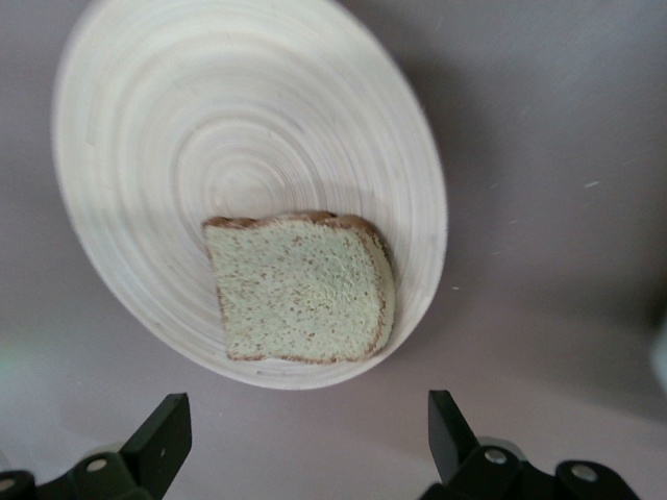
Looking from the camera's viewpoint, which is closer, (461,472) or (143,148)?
(461,472)

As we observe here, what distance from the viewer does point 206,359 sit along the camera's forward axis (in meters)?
0.355

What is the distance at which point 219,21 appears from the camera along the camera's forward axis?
0.240 metres

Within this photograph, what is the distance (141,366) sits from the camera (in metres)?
0.450

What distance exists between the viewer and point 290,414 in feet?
1.330

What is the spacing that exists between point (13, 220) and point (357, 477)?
44.9 cm

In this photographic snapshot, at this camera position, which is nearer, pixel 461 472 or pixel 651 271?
pixel 461 472

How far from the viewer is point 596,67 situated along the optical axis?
0.215 m

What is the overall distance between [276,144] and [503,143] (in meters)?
0.148

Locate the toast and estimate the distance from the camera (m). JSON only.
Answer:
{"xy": [300, 289], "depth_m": 0.295}

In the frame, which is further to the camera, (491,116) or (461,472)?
(491,116)

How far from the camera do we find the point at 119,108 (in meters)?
0.289

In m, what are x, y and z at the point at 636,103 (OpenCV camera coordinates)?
(0.163, -0.080, 0.216)

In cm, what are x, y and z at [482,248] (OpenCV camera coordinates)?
(10.0, -0.2, 27.6)

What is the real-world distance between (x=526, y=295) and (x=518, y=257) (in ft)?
0.096

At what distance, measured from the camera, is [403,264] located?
26.4cm

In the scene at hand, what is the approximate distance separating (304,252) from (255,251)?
0.041 m

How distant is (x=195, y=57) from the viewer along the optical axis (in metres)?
0.259
